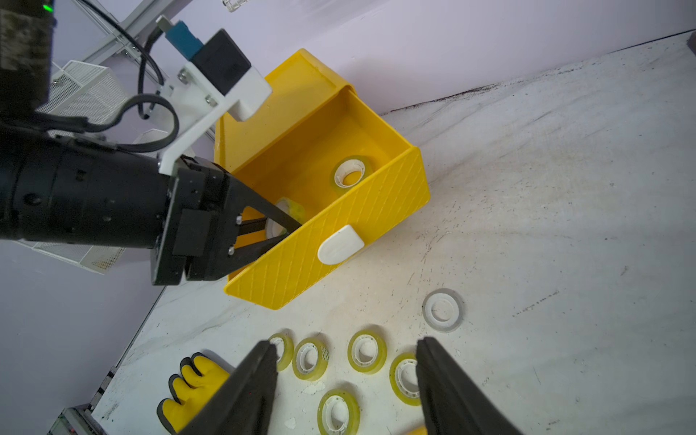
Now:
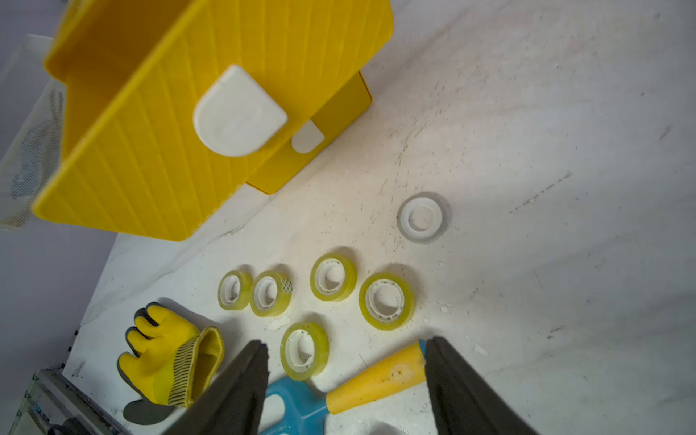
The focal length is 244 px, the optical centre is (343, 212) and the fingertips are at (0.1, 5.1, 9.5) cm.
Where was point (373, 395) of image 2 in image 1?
out of view
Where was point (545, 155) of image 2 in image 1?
[538, 274]
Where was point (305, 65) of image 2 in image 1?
[378, 218]
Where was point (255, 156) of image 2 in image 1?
[340, 263]
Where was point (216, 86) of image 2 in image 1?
[335, 233]
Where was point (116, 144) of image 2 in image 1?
[276, 256]
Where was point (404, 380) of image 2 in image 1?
out of view
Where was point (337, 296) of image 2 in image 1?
[370, 369]
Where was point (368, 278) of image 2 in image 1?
[397, 356]
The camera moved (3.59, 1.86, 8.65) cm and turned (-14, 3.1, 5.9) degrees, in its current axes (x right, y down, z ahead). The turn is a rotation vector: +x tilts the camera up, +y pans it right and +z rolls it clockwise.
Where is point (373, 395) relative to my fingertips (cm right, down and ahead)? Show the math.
In image 1: out of view, so can't triangulate
Depth ~ 19.9 cm
Right of the camera ~ 2.4 cm
Down from the camera ~ 14.0 cm
From the fingertips = (right, down, depth) - fingertips = (2.4, 14.0, 19.9) - (0.1, 5.1, 9.5) = (2.3, 8.9, 10.4) cm
Would the fingertips close on that exact spot? no
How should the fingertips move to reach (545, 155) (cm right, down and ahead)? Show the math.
In image 1: (538, 274)
Lens distortion: small, but non-square pixels can throw off triangulation
Depth ~ 21.4 cm
Right of the camera ~ 17.8 cm
Down from the camera ~ -4.6 cm
From the fingertips = (right, down, depth) - fingertips = (17.8, -4.6, 21.4) - (0.1, 5.1, 9.5) = (17.7, -9.7, 11.9) cm
Would the fingertips close on that exact spot? no
